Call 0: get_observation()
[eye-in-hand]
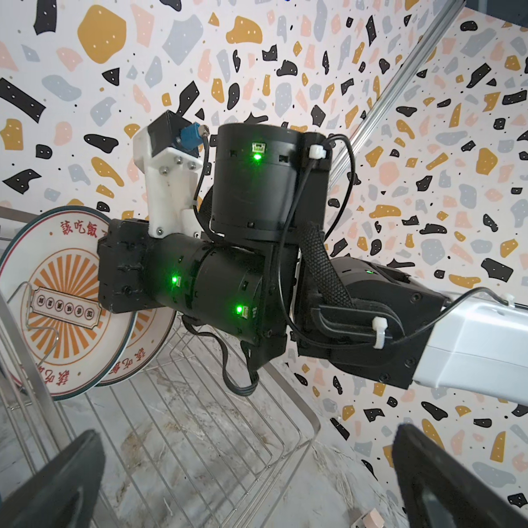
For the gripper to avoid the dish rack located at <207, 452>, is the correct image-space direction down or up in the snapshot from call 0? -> up
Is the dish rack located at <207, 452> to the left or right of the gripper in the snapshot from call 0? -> left
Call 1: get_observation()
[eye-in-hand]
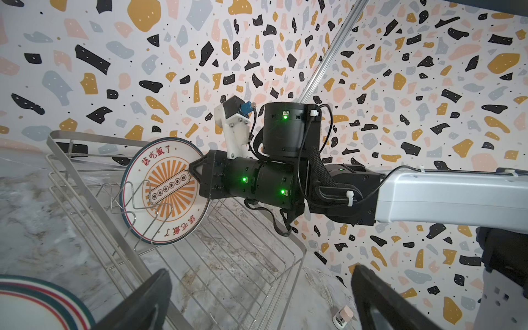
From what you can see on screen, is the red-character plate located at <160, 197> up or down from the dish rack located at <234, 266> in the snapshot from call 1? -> up
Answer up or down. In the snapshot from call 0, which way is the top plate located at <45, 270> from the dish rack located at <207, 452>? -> up
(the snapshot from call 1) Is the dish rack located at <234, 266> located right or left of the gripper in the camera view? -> left
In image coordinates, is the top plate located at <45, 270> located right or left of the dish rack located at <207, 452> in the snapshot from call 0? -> left
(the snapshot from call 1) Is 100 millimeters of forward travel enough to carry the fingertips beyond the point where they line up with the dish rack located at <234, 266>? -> no
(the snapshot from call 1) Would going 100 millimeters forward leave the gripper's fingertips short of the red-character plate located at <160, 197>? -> yes
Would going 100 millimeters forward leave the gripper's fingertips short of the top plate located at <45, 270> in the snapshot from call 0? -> yes
